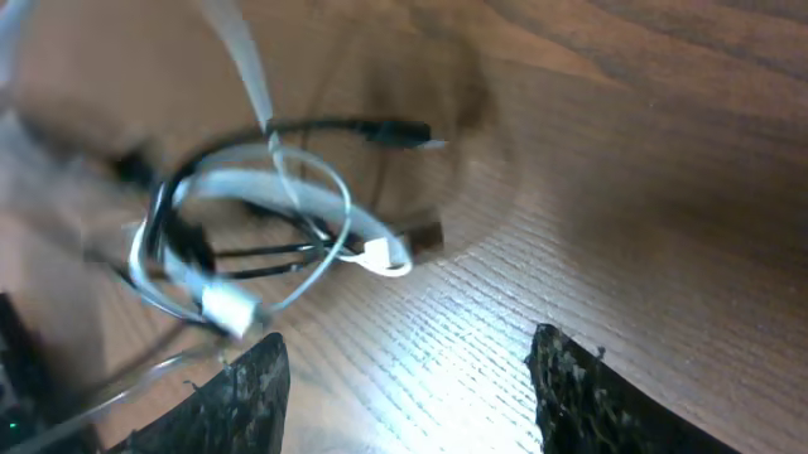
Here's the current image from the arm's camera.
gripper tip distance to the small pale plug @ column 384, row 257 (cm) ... 10.2
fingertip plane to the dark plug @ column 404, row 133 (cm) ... 12.2
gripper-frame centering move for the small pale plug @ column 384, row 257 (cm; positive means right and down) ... (-0.8, 2.4)
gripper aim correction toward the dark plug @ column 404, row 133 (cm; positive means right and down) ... (0.1, -3.0)
